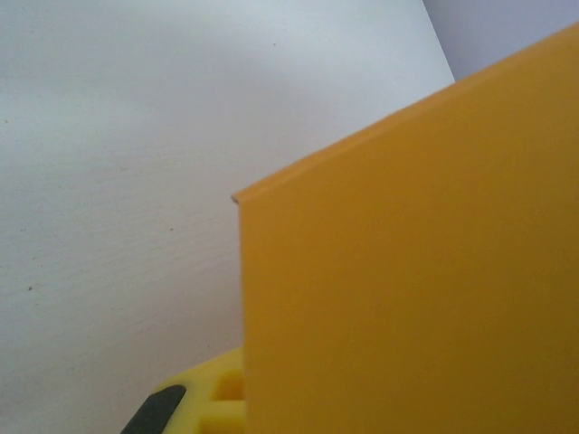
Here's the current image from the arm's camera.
Prompt: Which of the two, pixel <265, 101> or pixel <562, 17>, is further from the camera?
Response: pixel <562, 17>

Prompt: Which of the two, pixel <278, 77> or pixel <417, 19>, is further from the camera?
Response: pixel <417, 19>

Prompt: Which of the two, pixel <441, 33> or pixel <200, 33>, is further from the camera?
Response: pixel <441, 33>

Prompt: What depth would a depth sensor at the camera report for pixel <129, 372>?
Response: around 0.146 meters

Prompt: What is the true 3D distance from pixel <278, 77> to pixel <417, 19>?
Response: around 0.461 meters

Prompt: need distance pixel <129, 372> to pixel <562, 17>
Response: around 0.742 meters

